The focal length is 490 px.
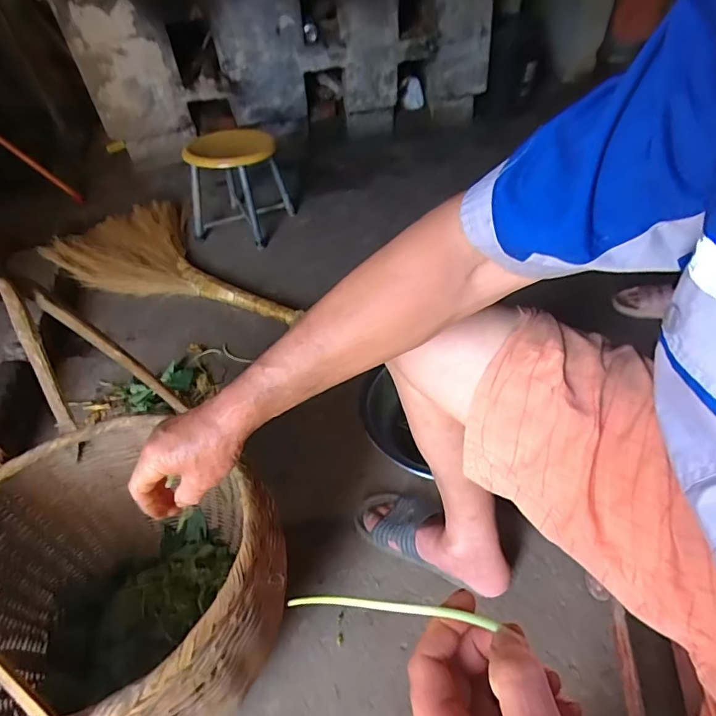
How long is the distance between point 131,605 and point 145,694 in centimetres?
30.1

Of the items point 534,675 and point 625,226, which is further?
point 625,226

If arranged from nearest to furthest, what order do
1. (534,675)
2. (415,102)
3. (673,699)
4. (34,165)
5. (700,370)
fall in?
(534,675), (700,370), (673,699), (34,165), (415,102)

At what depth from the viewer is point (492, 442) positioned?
49.1cm

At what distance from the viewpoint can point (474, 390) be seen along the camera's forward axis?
1.600 ft

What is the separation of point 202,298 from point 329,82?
1349mm

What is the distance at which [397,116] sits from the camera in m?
2.23

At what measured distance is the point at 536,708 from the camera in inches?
8.11

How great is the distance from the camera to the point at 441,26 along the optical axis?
2031 millimetres

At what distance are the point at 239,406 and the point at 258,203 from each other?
1.43 m

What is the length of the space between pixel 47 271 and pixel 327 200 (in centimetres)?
91.6

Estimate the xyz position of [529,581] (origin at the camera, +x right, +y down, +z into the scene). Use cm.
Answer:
(27.1, 35.3, 76.7)

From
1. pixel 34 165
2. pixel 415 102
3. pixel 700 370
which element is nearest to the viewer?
pixel 700 370

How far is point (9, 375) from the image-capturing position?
1.09m

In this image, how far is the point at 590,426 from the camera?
42.7 cm

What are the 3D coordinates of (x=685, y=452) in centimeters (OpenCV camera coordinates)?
(19.5, 5.7, 29.0)

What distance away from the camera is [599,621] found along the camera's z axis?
723mm

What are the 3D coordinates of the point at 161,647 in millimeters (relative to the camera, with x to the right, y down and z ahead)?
(-254, 375, 628)

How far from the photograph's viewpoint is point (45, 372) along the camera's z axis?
0.52m

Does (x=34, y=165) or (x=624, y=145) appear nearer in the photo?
(x=624, y=145)

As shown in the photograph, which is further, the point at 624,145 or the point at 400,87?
the point at 400,87

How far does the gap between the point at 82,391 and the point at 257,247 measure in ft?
2.26

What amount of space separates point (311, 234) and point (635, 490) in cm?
144.0
